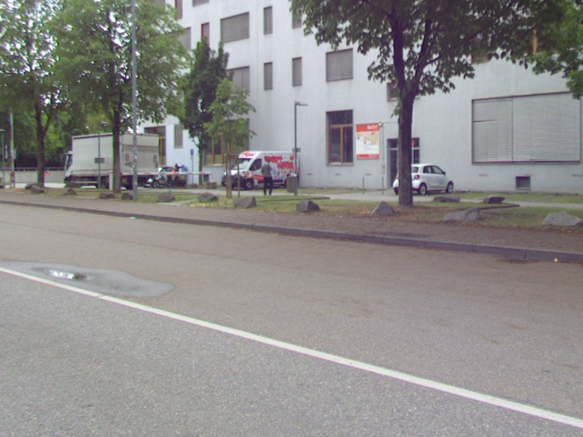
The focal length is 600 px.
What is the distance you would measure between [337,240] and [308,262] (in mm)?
2747

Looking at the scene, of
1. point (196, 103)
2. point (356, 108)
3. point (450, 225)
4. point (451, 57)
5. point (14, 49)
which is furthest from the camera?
point (196, 103)

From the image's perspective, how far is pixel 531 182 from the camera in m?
29.3

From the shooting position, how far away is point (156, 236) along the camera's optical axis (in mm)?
14034

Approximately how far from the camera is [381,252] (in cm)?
1070

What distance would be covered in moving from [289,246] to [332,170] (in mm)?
27323

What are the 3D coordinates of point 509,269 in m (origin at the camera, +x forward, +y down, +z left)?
(8.60, 0.73, -3.20)

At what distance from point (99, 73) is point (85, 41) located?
4.57 feet

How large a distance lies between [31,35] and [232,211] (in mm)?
18650

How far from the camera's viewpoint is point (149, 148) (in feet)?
127

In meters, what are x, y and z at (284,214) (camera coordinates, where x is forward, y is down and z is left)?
(17.42, -0.11, 0.17)

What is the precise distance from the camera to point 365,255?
10377mm

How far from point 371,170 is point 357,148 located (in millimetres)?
1732

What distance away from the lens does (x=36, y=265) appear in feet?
33.0

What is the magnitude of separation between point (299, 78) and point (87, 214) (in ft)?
75.4

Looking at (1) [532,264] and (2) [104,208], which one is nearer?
(1) [532,264]

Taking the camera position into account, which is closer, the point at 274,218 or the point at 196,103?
the point at 274,218

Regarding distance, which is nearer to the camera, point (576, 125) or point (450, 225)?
point (450, 225)

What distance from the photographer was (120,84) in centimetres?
2680

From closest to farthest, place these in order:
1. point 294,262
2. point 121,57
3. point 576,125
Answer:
point 294,262, point 576,125, point 121,57

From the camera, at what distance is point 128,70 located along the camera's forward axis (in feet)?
88.7

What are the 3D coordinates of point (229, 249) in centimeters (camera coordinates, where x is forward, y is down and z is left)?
(1129, 56, 111)

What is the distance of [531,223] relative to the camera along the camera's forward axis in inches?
494
